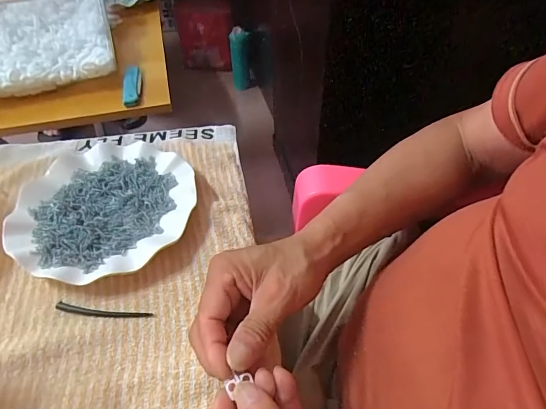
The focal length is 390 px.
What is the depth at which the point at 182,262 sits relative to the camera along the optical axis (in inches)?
15.09

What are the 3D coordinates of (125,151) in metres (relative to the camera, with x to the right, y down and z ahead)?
(-0.176, -0.064, 0.464)

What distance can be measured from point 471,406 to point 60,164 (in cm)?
44.5

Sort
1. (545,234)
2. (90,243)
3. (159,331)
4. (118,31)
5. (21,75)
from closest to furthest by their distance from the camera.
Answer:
(545,234) < (159,331) < (90,243) < (21,75) < (118,31)

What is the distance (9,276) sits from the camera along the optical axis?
370 mm

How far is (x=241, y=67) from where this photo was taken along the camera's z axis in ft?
4.69

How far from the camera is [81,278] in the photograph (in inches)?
13.75

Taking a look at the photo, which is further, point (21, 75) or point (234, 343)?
point (21, 75)

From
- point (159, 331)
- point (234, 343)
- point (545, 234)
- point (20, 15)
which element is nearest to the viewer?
point (545, 234)

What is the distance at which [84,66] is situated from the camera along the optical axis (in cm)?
57.2

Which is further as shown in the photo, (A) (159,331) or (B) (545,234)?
(A) (159,331)

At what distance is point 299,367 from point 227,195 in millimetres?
193

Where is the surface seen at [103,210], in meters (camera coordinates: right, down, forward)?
(-0.179, 0.006, 0.412)

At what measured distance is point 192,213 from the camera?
1.316 ft

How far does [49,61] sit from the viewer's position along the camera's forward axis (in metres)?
0.57

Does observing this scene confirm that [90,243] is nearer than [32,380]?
No

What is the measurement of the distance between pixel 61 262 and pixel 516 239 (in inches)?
14.43

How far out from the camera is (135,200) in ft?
1.38

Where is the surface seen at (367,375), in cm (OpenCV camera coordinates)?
(6.9, 12.4, 29.1)

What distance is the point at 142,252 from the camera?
1.225ft

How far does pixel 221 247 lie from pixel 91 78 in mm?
380

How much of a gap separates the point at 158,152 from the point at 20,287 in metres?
0.20

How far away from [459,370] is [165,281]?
252 millimetres
